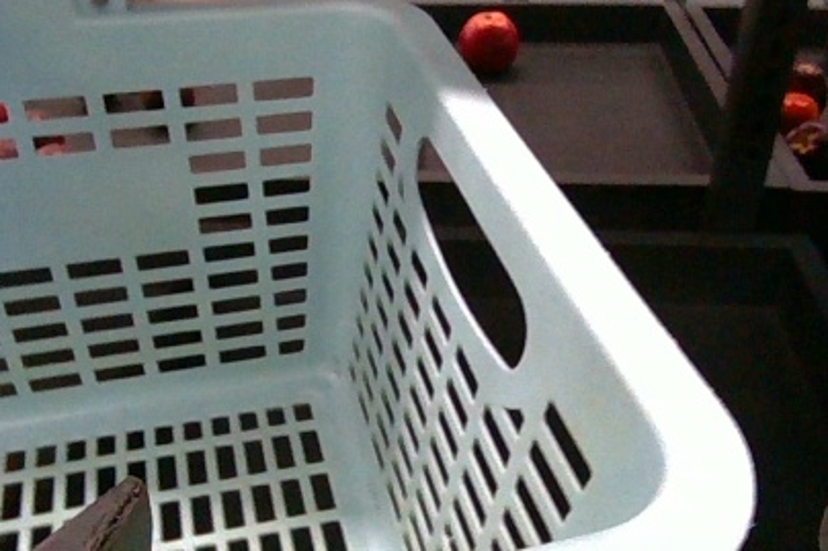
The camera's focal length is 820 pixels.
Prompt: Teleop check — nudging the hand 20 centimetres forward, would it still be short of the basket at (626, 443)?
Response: No.

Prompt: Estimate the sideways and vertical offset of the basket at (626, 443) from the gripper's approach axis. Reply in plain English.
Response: In the gripper's frame, pointing the fingers straight at the basket at (626, 443) calls for a shift of 38 millimetres right and 43 millimetres down.

